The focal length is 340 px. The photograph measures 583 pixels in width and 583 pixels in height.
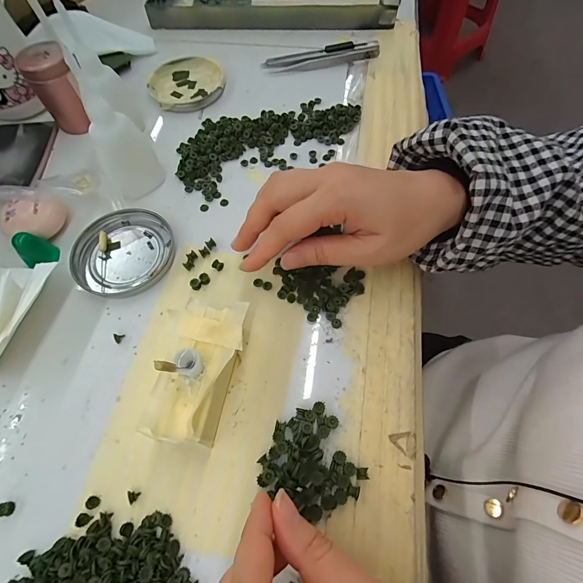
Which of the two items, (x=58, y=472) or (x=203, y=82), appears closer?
(x=58, y=472)

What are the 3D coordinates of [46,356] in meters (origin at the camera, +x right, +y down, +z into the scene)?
(-0.173, 0.046, 0.243)

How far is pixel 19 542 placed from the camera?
196 millimetres

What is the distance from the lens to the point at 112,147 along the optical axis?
0.875 ft

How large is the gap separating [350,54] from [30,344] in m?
0.411

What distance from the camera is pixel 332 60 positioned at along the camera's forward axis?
377 mm

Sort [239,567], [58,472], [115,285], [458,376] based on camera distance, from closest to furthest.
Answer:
[239,567] < [58,472] < [115,285] < [458,376]

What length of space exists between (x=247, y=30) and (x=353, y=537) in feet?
1.681

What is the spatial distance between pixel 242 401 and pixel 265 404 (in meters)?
0.015

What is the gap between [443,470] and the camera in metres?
0.255

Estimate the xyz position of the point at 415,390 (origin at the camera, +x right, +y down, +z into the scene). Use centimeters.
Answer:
(8.2, 6.5, 22.7)

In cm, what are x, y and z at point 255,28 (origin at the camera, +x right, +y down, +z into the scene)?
(-4.4, -32.1, 42.1)

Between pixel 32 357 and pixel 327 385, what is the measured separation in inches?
8.18

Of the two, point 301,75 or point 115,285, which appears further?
point 301,75

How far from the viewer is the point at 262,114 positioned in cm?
34.5

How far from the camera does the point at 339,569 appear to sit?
5.70 inches

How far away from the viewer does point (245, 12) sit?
40.6cm

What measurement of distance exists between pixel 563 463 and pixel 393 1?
1.701ft

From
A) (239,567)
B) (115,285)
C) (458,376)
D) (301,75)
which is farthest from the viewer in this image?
(301,75)

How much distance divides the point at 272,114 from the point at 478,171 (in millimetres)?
221

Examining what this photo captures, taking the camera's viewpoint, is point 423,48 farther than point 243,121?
Yes

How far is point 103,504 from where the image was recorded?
203 millimetres

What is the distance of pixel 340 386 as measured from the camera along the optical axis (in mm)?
230
